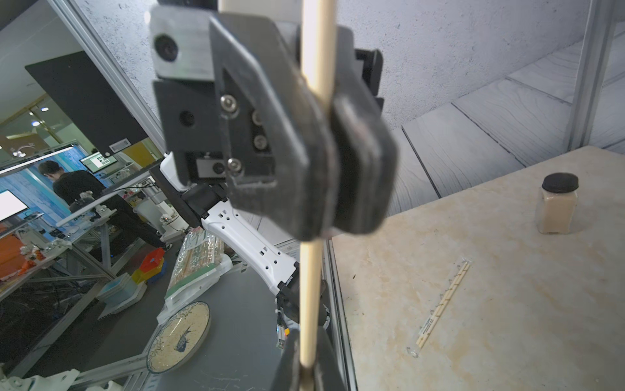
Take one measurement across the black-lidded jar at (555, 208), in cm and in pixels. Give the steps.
Actual span ~ 10.8 cm
Edge pixels: (550, 233), (563, 172)
Span in pixels = sqrt((563 - 550)**2 + (233 - 172)**2) = 62 px
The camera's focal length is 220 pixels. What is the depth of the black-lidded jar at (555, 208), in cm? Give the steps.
Distance = focal length * actual span / span in pixels = 220 * 10.8 / 62 = 38.3 cm
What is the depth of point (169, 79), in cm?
8.3
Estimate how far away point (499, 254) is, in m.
0.429
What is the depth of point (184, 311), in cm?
61.4
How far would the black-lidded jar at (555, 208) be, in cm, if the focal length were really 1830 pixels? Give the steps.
Distance = focal length * actual span / span in pixels = 1830 * 10.8 / 62 = 318.8 cm
